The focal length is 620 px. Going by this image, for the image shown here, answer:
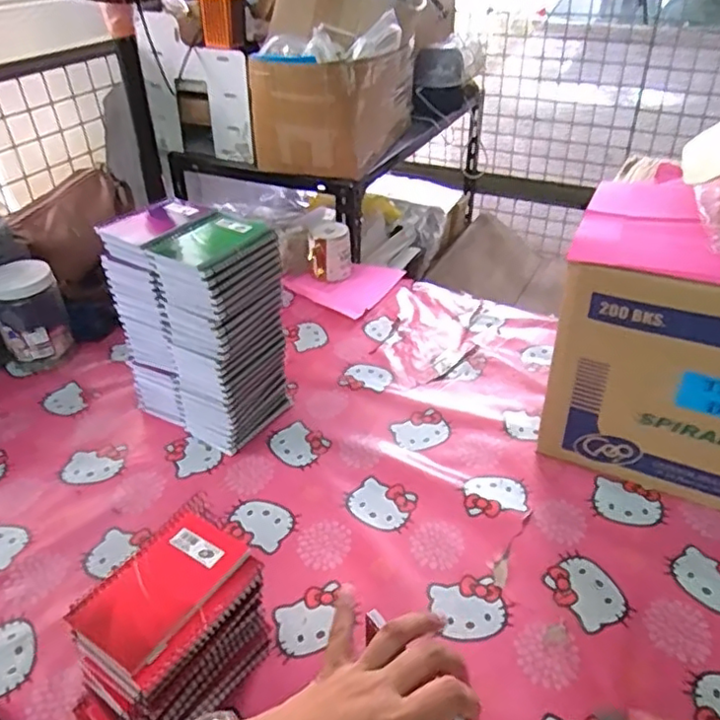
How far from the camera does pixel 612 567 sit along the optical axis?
68.6 cm

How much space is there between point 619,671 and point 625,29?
1.579 meters

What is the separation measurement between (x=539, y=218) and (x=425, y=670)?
177.4 cm

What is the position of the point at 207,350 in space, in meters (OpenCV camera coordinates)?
(-0.185, -0.011, 0.757)

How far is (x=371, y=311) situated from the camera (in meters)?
1.121

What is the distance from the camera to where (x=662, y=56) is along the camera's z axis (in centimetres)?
158.6

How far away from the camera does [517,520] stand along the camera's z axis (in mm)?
735

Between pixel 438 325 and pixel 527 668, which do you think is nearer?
pixel 527 668

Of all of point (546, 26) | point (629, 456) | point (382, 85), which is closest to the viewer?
point (629, 456)

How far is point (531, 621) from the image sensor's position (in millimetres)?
636

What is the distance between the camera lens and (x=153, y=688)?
1.528 feet

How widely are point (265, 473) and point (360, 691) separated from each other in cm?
47.1

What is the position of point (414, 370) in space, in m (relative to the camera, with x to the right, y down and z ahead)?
(0.087, 0.016, 0.989)

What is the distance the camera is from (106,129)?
1.281 meters

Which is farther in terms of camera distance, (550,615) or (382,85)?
(382,85)

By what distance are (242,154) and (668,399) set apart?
3.199ft

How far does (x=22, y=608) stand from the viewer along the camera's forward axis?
66.6cm

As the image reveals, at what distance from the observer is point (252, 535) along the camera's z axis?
734 mm

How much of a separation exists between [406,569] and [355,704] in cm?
34.5

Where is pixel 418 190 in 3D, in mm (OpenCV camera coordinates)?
(182, -525, 1929)

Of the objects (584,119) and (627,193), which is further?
(584,119)

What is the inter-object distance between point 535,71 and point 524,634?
5.193 feet

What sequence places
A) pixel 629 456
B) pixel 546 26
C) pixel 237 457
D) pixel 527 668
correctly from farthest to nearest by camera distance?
1. pixel 546 26
2. pixel 237 457
3. pixel 629 456
4. pixel 527 668
